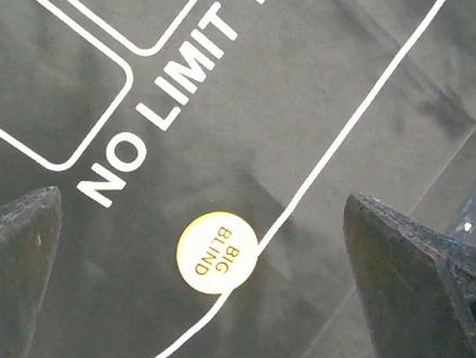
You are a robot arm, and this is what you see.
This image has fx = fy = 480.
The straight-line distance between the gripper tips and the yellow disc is 15.1 cm.
